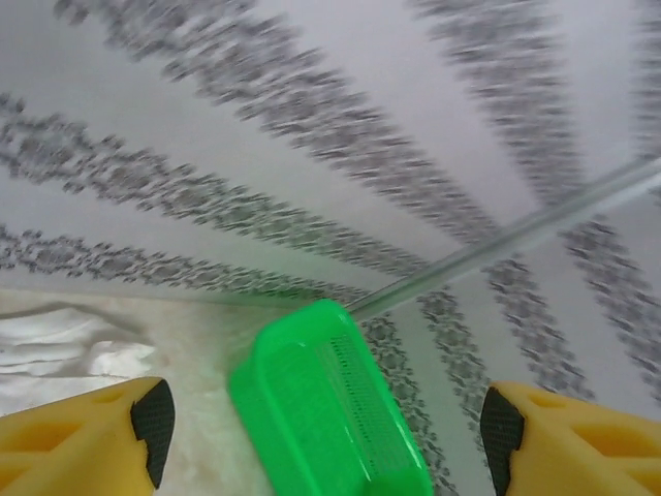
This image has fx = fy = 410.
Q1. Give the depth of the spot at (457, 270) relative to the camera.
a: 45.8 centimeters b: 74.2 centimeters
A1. b

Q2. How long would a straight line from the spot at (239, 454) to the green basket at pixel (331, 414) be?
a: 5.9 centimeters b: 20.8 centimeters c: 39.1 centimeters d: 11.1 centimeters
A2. b

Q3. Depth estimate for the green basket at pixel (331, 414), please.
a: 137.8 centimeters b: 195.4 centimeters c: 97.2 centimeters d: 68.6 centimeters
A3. d

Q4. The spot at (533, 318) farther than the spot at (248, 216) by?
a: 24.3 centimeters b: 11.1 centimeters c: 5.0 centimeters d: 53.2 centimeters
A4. a

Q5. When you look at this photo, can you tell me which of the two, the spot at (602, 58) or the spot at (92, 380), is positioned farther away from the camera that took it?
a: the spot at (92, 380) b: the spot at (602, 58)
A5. a

